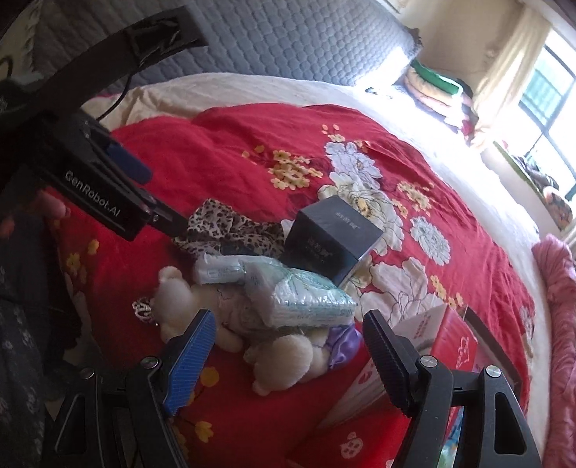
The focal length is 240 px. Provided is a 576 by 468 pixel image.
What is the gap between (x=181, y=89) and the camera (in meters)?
0.445

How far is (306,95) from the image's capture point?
65.0 cm

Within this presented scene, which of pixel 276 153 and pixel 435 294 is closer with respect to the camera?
pixel 435 294

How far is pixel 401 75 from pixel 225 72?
1414mm

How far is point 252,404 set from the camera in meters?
0.155

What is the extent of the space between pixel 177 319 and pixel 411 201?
46.1cm

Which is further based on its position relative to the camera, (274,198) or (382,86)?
(382,86)

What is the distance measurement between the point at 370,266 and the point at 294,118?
35.8 cm

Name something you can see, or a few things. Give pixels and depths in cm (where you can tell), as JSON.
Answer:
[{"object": "leopard-print cloth", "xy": [226, 227], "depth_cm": 24.9}, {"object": "dark blue box", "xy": [327, 239], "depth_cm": 21.8}, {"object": "pink quilt", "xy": [569, 333]}, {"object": "cream plush bear", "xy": [179, 298], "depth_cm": 16.2}, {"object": "grey quilted headboard", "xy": [296, 41]}]

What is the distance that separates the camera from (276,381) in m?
0.144

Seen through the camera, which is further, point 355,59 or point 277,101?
point 355,59

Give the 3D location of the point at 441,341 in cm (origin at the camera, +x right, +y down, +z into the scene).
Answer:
(12.0, 8.2, 14.6)

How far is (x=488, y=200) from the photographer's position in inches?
28.76

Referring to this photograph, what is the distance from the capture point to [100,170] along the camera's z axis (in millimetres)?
87

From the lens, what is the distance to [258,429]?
14.3 centimetres

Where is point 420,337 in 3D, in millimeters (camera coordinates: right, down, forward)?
(108, 83, 161)

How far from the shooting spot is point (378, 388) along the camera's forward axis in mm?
142

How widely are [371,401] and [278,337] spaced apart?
8.4 centimetres
